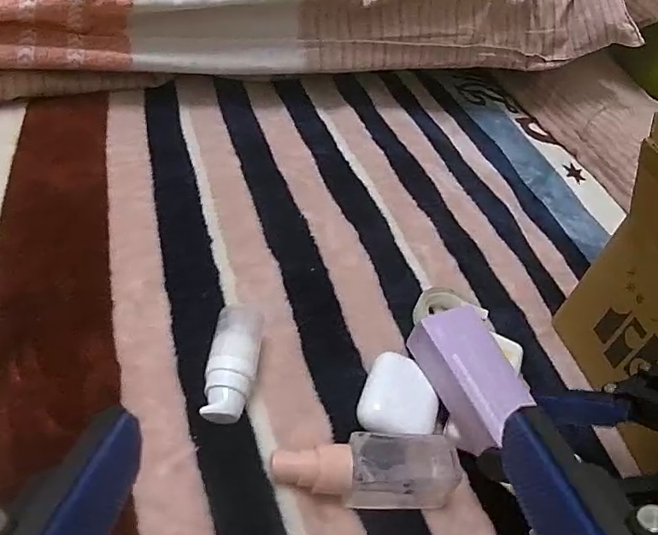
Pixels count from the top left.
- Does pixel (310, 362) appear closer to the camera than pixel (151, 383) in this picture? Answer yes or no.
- no
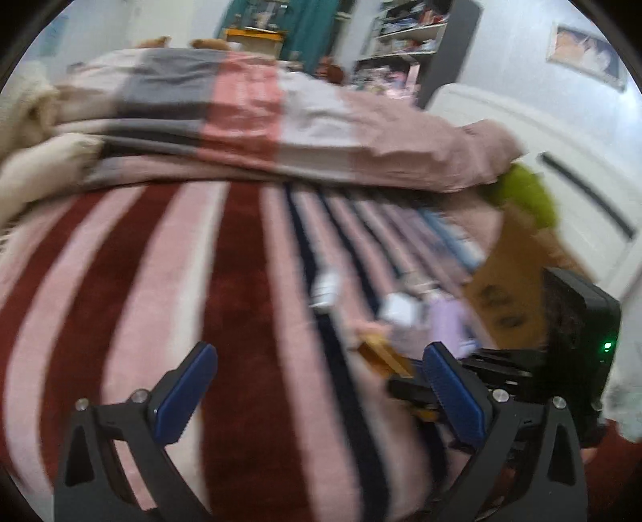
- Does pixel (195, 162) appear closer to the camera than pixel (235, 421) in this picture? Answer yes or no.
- no
